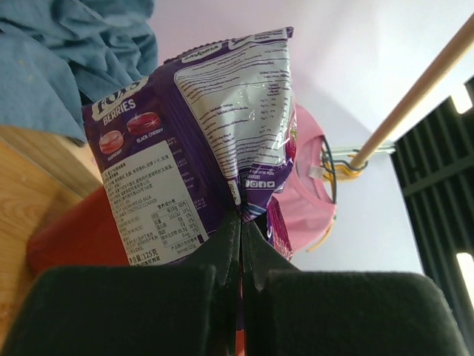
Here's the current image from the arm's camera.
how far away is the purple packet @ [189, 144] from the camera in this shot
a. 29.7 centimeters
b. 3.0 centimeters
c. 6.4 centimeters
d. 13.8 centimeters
d
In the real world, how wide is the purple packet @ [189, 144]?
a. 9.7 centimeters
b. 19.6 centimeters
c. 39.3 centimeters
a
